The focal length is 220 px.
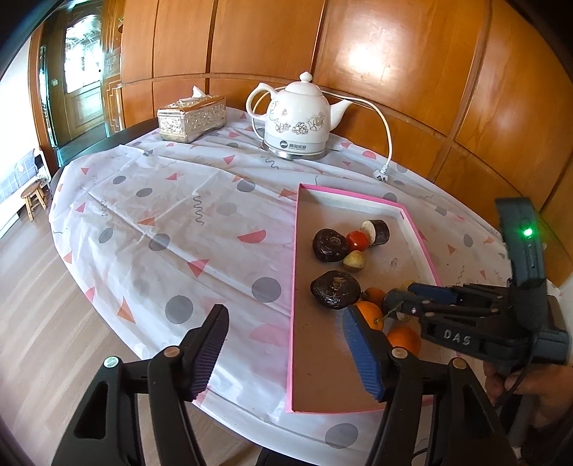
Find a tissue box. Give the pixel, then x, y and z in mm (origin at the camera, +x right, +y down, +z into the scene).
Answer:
(192,118), at (-229, -323, 440)

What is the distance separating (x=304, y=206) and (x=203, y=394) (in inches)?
11.12

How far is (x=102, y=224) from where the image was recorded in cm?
25.5

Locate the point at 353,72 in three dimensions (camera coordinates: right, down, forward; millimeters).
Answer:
(169, -436, 394)

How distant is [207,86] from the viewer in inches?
23.08

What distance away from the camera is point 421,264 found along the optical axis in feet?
0.890

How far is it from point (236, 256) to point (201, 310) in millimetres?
78

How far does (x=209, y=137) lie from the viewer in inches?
19.53

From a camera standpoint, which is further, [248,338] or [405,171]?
[405,171]

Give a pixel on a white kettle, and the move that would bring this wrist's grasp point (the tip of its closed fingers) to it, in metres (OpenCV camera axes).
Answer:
[299, 118], offset (0.030, -0.300, 0.259)

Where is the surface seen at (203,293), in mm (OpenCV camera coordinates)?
(-84, 46, 215)

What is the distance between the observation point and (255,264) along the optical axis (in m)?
0.251

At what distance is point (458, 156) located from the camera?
0.388 m

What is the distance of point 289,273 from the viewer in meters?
0.248

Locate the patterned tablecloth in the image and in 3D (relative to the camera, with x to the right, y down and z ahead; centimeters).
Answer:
[172,222], at (-15.7, -3.8, 27.8)

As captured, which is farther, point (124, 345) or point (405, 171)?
point (405, 171)

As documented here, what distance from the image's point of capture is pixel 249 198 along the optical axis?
33.4 centimetres

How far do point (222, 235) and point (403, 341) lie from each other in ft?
0.785

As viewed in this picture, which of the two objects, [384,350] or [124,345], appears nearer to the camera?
[384,350]

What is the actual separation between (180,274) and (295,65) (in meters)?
0.587
